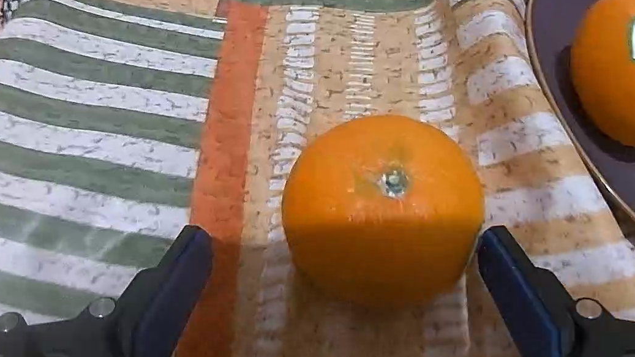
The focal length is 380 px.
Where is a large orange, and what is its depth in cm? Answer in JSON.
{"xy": [384, 204], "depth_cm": 9.8}
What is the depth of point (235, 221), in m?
0.13
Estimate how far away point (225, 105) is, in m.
0.15
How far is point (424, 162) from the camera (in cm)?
10.4
